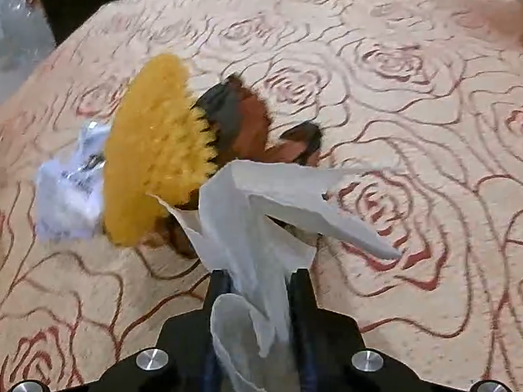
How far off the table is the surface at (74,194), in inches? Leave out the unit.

1.1

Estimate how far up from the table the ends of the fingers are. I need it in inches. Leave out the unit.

1.6

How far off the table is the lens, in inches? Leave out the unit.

6.0

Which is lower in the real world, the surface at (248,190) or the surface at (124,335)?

surface at (124,335)

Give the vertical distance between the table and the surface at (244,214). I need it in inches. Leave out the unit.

2.5

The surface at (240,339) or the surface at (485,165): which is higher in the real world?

surface at (240,339)

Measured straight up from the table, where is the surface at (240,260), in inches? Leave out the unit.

2.3

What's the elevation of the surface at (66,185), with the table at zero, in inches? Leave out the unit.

1.2

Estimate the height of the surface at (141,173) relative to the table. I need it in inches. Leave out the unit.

2.4

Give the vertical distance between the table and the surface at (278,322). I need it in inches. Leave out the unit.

2.2

